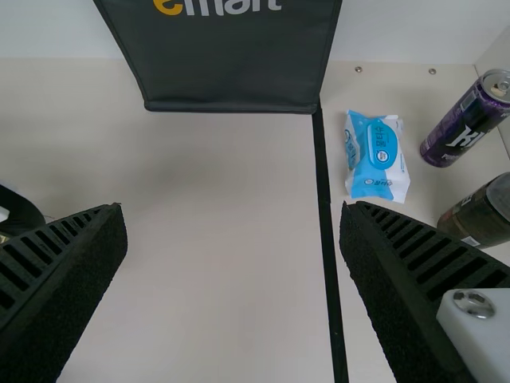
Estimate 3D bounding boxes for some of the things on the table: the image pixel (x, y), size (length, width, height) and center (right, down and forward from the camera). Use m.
- blue wet wipes pack: [377, 167], [0.134, 0.085, 0.060], [0.181, -0.054, 0.474] m

